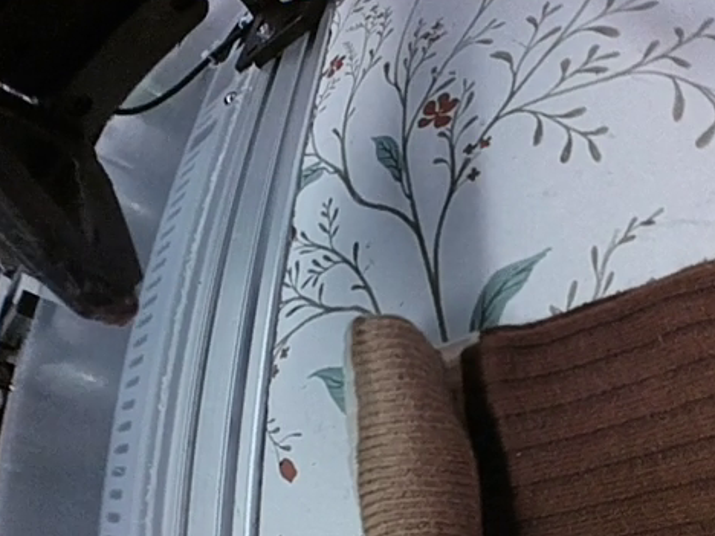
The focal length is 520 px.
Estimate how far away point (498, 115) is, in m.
0.142
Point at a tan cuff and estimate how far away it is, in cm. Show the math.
Pixel: (402, 466)
Edges: (360, 518), (480, 505)
Span in the image = √((480 − 360)² + (518 − 505)²) = 121 px
Actual span ≈ 2.2 cm
Distance from the camera = focal length × actual span / span in the image = 520 × 2.2 / 121 = 9.5 cm
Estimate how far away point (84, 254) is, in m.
0.077
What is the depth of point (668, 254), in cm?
9.9
